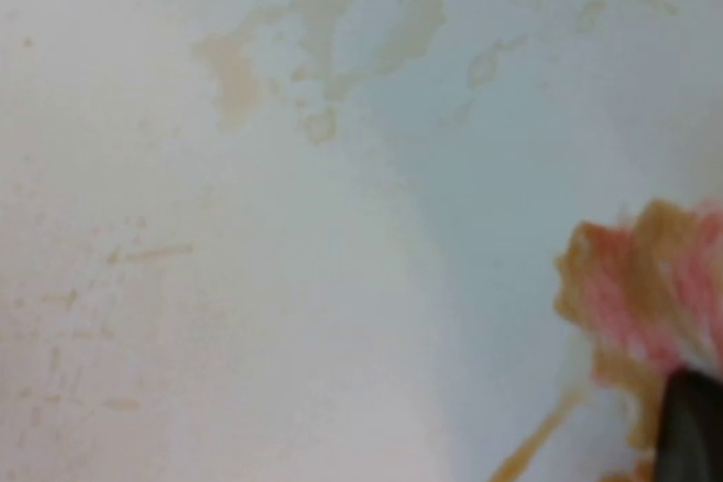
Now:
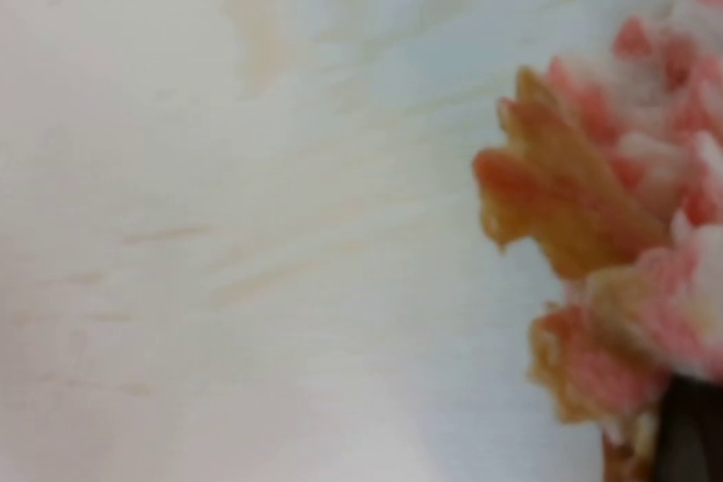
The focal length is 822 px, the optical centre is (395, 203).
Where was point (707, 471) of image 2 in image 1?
on the gripper
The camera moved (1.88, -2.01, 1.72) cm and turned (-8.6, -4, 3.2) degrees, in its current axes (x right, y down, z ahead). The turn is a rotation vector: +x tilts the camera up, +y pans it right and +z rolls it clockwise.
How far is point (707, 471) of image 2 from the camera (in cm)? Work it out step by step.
Match in image 1: it moves with the camera, so can't triangulate
Depth ≈ 9.0 cm
